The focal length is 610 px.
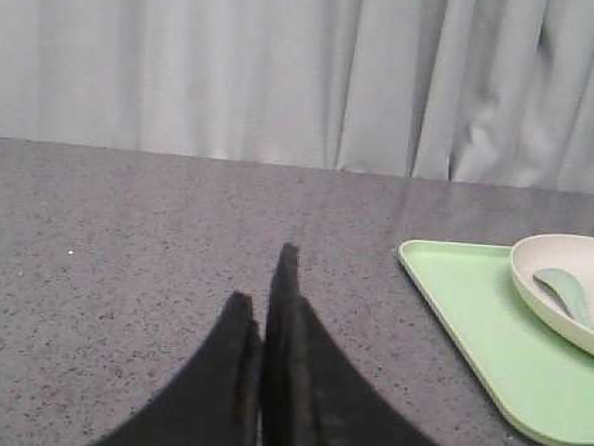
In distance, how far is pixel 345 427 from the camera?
0.246 feet

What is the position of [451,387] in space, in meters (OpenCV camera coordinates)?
(0.106, 0.113, 0.431)

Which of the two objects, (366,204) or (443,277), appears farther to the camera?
(366,204)

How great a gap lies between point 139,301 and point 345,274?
0.189 m

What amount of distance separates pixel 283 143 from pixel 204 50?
0.158 meters

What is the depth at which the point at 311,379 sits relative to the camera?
87 mm

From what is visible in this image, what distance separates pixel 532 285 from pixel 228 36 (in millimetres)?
440

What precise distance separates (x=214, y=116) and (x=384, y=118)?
224 mm

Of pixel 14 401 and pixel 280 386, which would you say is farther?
pixel 14 401

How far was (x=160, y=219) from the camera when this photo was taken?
0.603m

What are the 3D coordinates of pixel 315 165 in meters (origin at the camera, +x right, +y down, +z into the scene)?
(0.024, -0.078, 0.826)

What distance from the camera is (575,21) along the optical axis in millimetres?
792

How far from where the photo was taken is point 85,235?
545 mm

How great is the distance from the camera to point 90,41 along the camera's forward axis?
70.8cm

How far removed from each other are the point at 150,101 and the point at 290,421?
0.716 m

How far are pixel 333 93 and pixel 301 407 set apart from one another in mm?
729

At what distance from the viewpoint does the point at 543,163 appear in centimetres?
87.8

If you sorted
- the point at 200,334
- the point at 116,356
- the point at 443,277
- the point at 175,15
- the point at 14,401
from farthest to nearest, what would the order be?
the point at 175,15
the point at 443,277
the point at 200,334
the point at 116,356
the point at 14,401

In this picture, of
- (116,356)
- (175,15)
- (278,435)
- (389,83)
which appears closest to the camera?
(278,435)

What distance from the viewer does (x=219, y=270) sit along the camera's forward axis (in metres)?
0.526

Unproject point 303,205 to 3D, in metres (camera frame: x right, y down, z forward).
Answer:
(0.008, -0.020, 0.694)

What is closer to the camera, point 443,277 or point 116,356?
point 116,356

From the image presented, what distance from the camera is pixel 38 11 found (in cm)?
68.2
